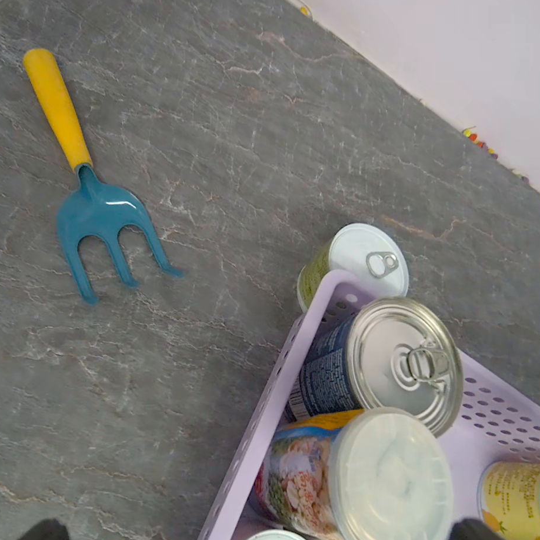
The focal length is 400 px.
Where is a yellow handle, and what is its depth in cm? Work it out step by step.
Location: (41, 64)
Endpoints: (34, 49), (80, 165)
Apparent span = sqrt((80 - 34)**2 + (165 - 49)**2) = 125 px
True span ~ 10.2 cm
Depth = focal length * true span / apparent span = 400 * 10.2 / 125 = 32.6 cm
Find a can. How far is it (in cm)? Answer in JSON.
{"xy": [359, 250], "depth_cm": 32.6}
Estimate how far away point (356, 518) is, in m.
0.175
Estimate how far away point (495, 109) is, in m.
0.512
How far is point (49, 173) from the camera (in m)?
0.322
